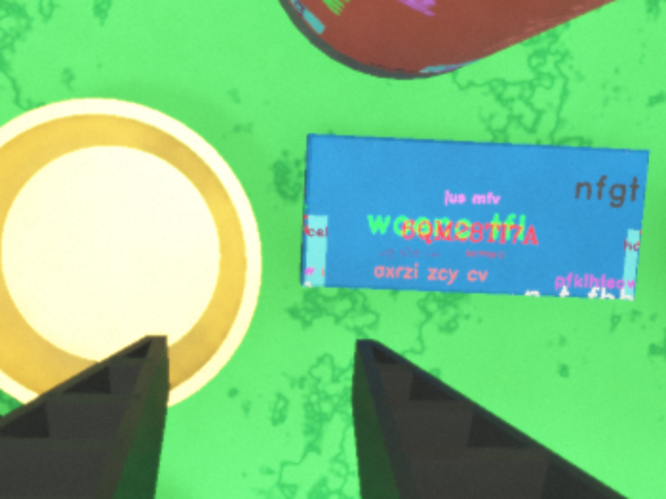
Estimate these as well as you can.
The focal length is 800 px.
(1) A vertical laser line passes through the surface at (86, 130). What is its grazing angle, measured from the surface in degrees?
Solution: 28 deg
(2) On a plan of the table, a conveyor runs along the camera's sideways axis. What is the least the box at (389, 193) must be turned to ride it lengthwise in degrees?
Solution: 3 deg
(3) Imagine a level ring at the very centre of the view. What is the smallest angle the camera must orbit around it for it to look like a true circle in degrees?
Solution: 9 deg
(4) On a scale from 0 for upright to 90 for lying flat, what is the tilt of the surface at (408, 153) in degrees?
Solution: 90 deg
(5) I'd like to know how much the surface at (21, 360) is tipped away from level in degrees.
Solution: 68 deg
